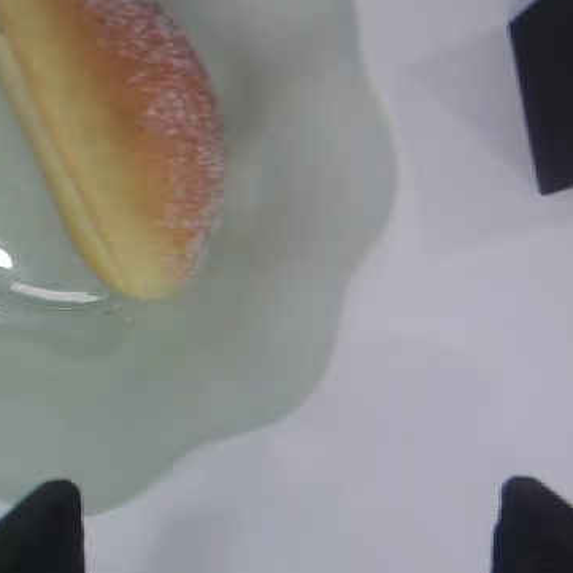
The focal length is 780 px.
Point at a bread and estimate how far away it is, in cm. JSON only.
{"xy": [103, 78], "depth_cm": 22.9}
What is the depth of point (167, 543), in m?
0.297
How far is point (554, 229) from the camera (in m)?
0.317
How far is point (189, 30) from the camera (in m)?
0.273
